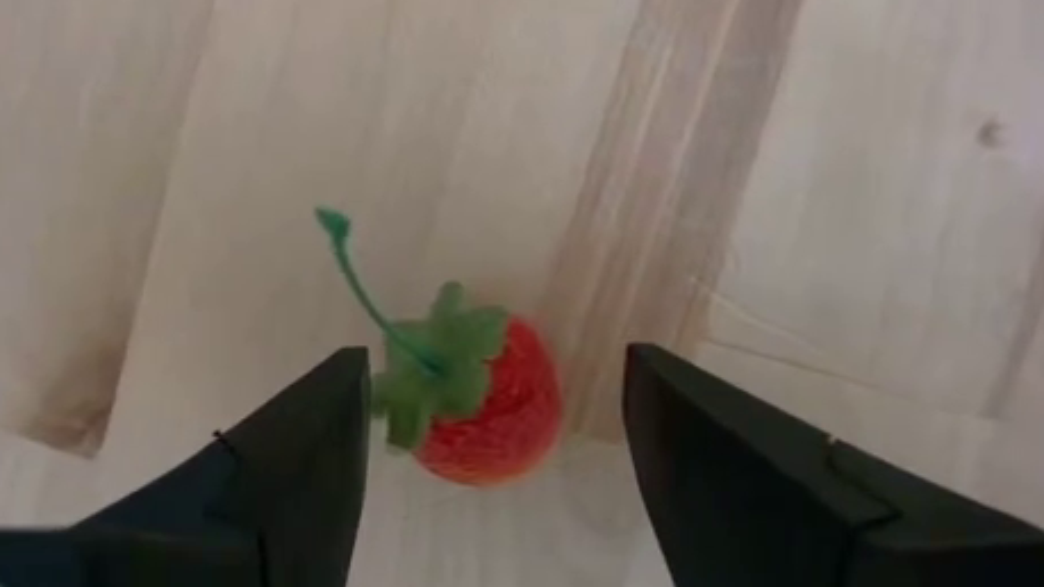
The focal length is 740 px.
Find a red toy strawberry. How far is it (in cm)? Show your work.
Location: (462, 397)
Endpoints: (383, 416), (459, 284)
Size in pixels = sqrt((459 - 383)^2 + (416 - 284)^2) = 152 px
Real size ≈ 2.5 cm
Distance from the camera = focal length * real size / size in pixels = 740 * 2.5 / 152 = 12.2 cm
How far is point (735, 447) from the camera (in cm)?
7.4
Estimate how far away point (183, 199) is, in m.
0.128
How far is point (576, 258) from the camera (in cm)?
12.0
